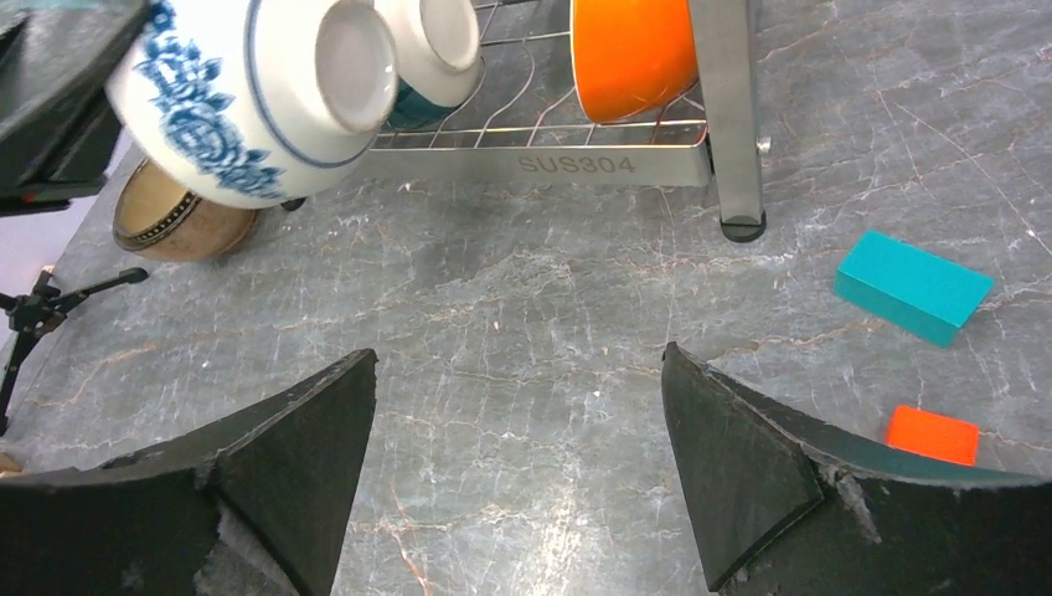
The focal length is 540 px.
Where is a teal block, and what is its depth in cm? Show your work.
Location: (900, 282)
Edge pixels: (893, 322), (927, 253)
Size in pixels = √((927 − 893)² + (322 − 253)²) = 77 px
Physical size ≈ 3.2 cm
Distance = focal length × physical size / size in pixels = 540 × 3.2 / 77 = 22.4 cm
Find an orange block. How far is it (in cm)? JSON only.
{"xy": [940, 437], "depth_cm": 19.6}
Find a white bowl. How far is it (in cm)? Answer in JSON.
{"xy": [253, 83], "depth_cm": 17.6}
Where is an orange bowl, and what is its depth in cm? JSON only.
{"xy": [629, 34], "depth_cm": 23.3}
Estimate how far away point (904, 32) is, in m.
0.300
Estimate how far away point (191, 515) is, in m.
0.066
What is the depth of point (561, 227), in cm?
34.3
